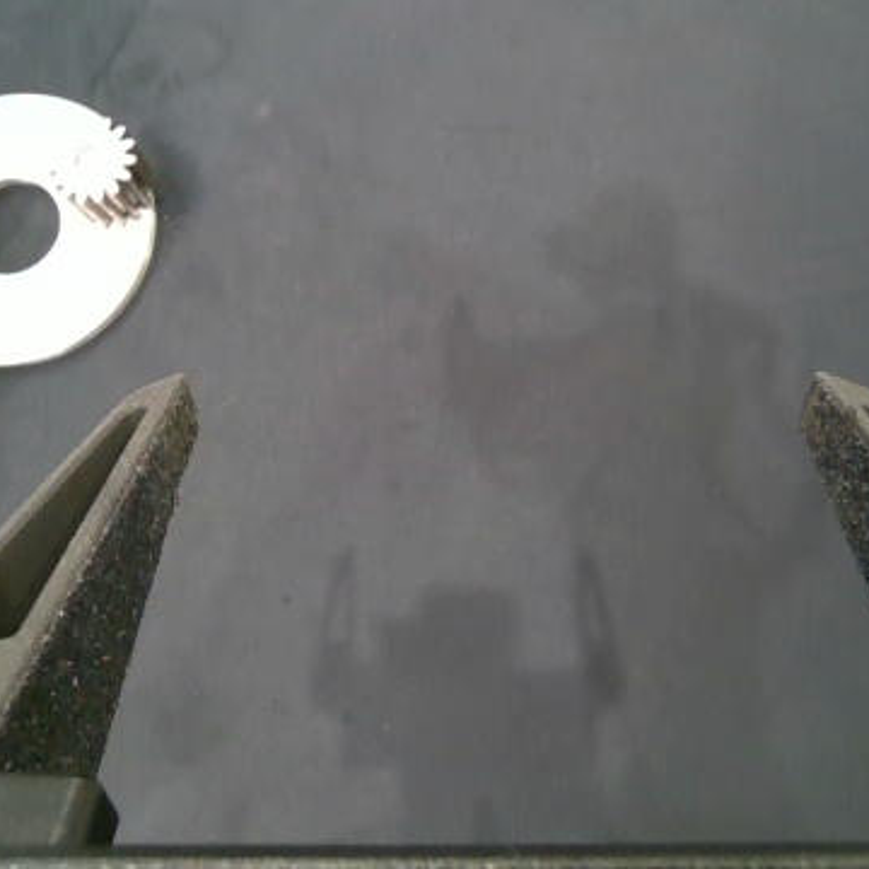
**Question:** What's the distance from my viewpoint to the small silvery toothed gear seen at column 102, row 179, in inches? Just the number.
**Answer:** 14.6

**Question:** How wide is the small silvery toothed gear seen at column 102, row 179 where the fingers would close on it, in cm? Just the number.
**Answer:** 3.8

